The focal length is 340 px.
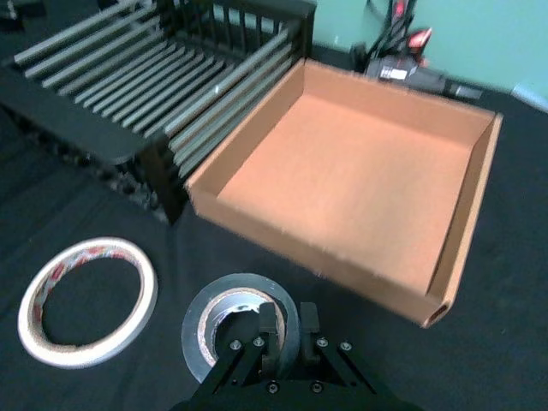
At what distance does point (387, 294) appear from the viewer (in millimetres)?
224

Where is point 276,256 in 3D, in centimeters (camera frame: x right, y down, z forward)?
(0.1, 3.6, 26.5)

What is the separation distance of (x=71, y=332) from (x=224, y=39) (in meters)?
0.357

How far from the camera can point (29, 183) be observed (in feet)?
1.051

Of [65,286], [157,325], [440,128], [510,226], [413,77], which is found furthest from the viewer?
[413,77]

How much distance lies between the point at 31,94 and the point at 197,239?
0.169 metres

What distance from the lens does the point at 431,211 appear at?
28.6cm

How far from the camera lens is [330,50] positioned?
44.8 cm

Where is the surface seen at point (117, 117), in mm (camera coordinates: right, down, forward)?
(-167, -98, 353)

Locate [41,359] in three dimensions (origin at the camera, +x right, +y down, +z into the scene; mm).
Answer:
(-150, 95, 213)

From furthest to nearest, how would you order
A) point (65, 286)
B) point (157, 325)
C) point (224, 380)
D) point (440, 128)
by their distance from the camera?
point (440, 128), point (65, 286), point (157, 325), point (224, 380)

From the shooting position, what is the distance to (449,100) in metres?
0.372

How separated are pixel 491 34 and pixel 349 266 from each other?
0.310m

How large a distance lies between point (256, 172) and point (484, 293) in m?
0.208

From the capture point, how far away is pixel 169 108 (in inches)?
14.39

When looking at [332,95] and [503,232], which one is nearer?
[503,232]

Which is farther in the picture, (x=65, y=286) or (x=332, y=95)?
(x=332, y=95)

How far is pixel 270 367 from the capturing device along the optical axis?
150 mm

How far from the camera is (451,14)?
0.355m

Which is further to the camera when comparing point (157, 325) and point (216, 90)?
point (216, 90)

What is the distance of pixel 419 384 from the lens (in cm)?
20.7

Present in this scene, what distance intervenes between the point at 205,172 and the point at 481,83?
0.341m

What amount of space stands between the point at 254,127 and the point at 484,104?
10.24 inches
